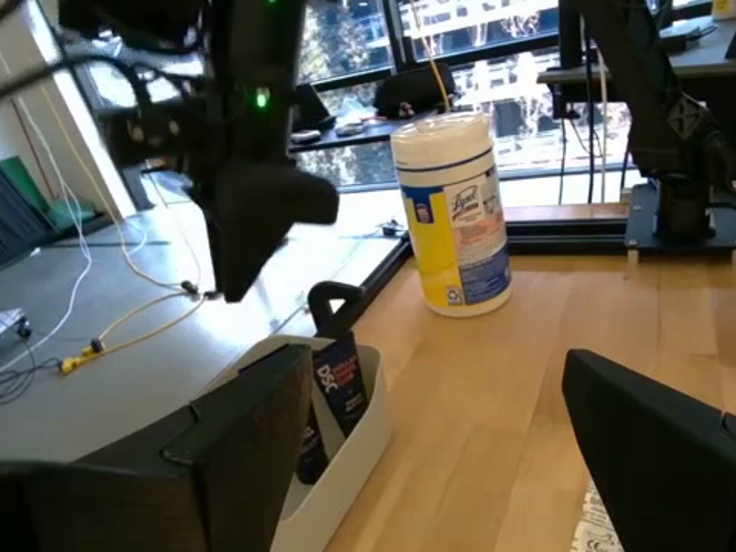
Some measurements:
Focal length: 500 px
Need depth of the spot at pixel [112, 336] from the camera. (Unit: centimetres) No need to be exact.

Roughly 273 centimetres.

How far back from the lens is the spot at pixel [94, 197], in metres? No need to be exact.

Looks like 4.76 metres.

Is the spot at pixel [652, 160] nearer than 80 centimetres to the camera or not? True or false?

true

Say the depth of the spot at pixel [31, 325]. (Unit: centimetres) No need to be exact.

That's 315 centimetres.

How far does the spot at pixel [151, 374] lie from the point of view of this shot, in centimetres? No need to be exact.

Around 225 centimetres.

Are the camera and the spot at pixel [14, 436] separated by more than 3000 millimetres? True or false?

false

